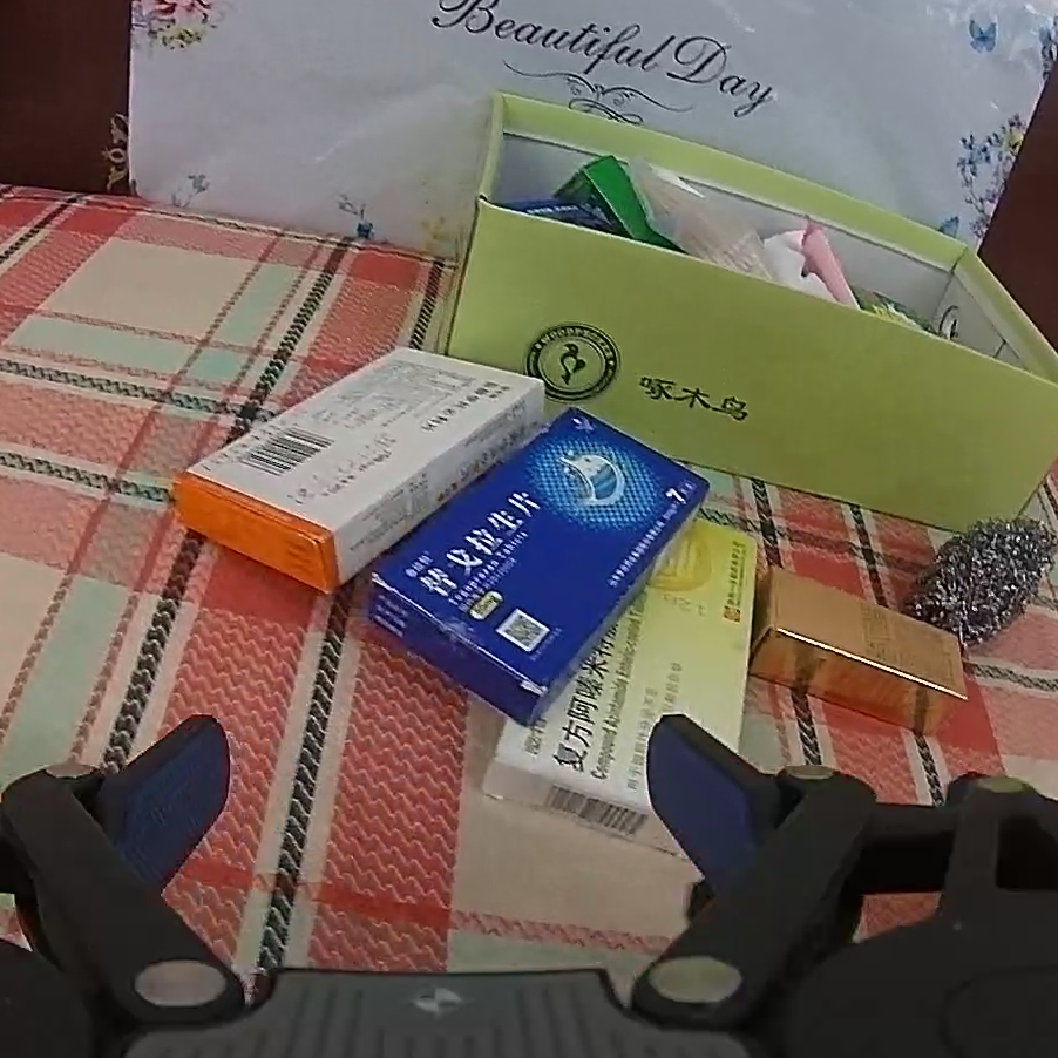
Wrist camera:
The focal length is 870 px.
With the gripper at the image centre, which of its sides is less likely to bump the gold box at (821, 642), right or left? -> Left.
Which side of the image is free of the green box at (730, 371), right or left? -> Left.
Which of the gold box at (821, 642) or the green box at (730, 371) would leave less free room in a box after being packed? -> The green box.
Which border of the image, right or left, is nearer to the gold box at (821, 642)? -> Right.
